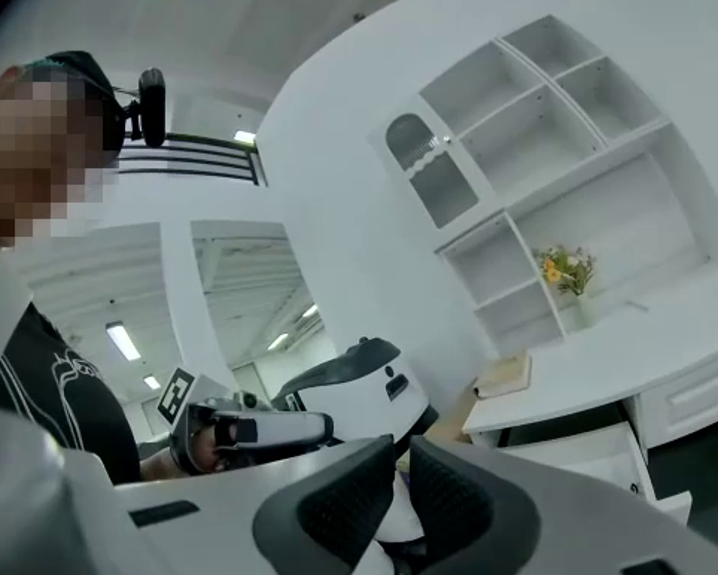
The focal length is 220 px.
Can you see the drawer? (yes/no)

Yes.

